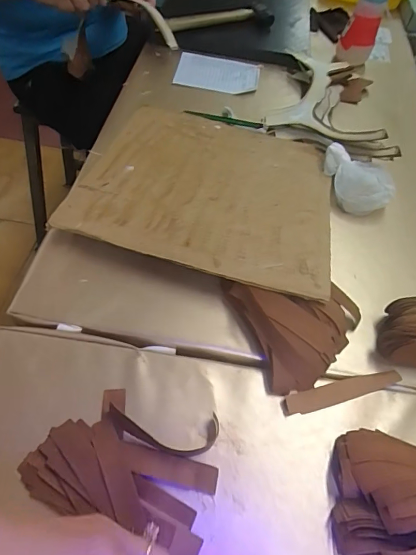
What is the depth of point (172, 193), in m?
0.492
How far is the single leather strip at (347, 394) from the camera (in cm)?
38.0
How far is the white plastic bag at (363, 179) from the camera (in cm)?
53.3
